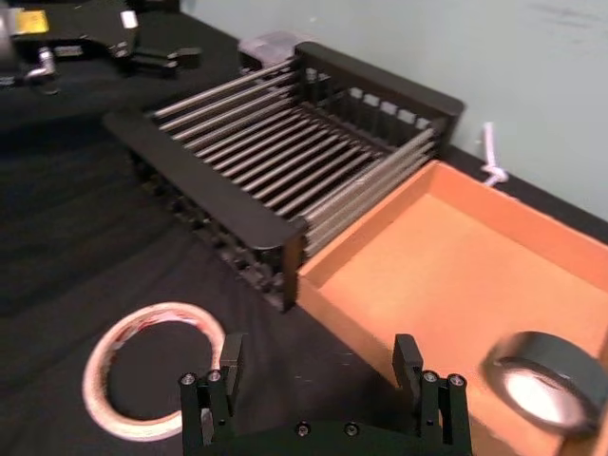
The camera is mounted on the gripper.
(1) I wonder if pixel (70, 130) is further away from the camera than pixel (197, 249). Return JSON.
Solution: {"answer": true}
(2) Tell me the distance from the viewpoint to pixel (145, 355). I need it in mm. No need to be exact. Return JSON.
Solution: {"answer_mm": 264}
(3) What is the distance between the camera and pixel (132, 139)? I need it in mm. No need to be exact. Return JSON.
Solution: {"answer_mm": 298}
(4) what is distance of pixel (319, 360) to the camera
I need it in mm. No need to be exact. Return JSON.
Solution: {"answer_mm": 267}
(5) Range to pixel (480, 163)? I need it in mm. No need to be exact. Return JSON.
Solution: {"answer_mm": 439}
